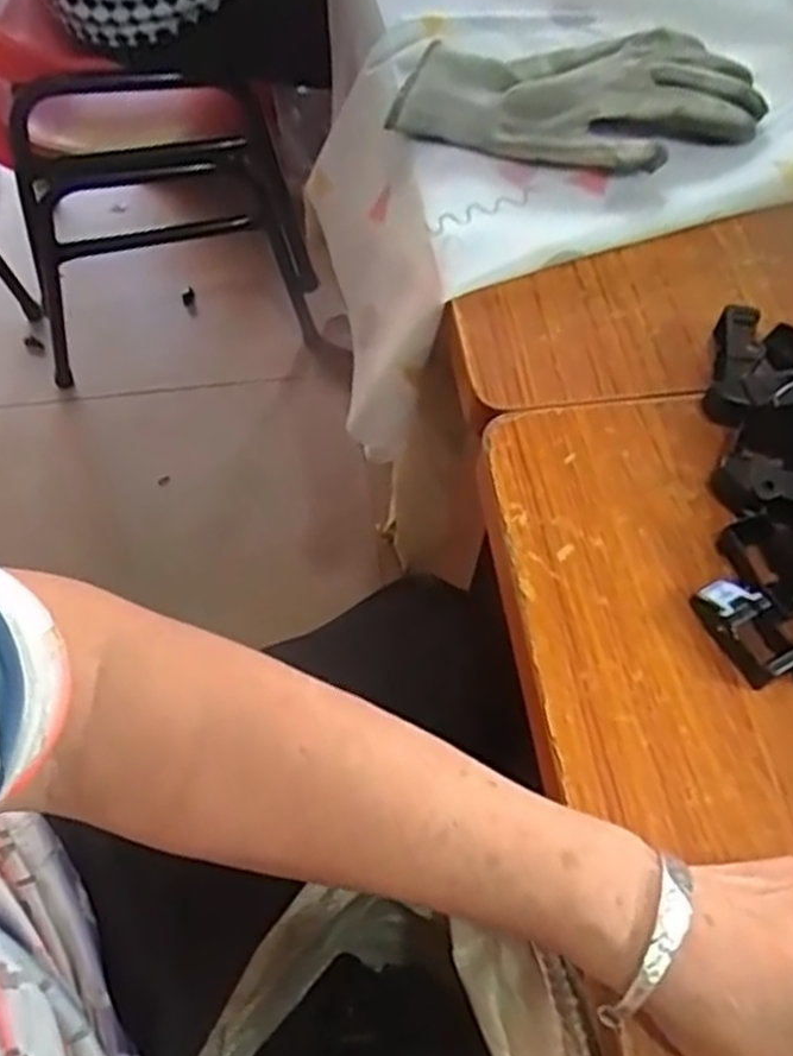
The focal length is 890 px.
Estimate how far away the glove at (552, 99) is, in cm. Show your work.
Opposite edges: (384, 123), (767, 107)
Real size ~ 23.0 cm
Size in the image = sqrt((767 - 384)**2 + (123 - 107)**2) = 383 px
Distance from the camera = focal length * real size / size in the image = 890 * 23.0 / 383 = 53.4 cm
